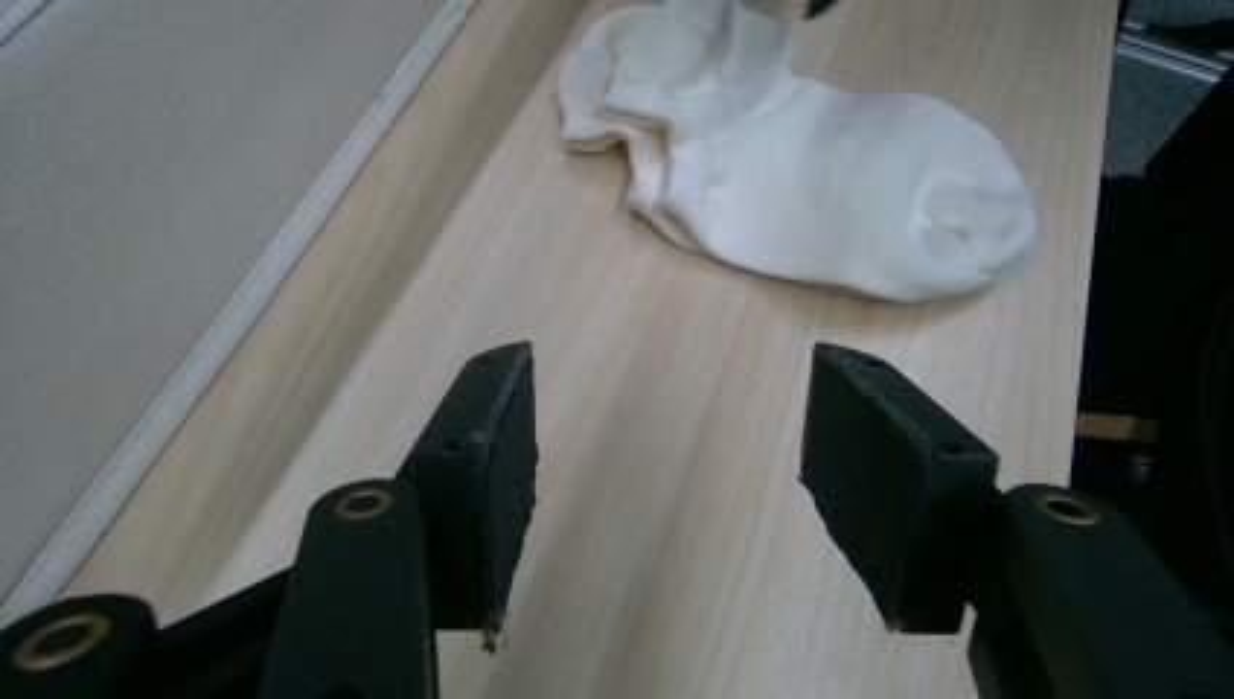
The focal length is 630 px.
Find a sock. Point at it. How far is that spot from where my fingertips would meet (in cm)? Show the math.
Where the fingertips would meet: at (670, 392), depth ≈ 11.4 cm
Sock: at (813, 187), depth ≈ 21.8 cm
Ahead = object depth - fingertip depth = 21.8 - 11.4 = 10.4 cm
Right of the fingertips ≈ 5.8 cm
Down from the fingertips ≈ -6.4 cm
Straight-line distance = sqrt(ahead^2 + right^2 + down^2) = sqrt(10.4^2 + 5.8^2 + (-6.4)^2) = 13.5 cm
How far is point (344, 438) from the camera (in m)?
0.18
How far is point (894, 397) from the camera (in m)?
0.08
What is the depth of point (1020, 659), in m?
0.06
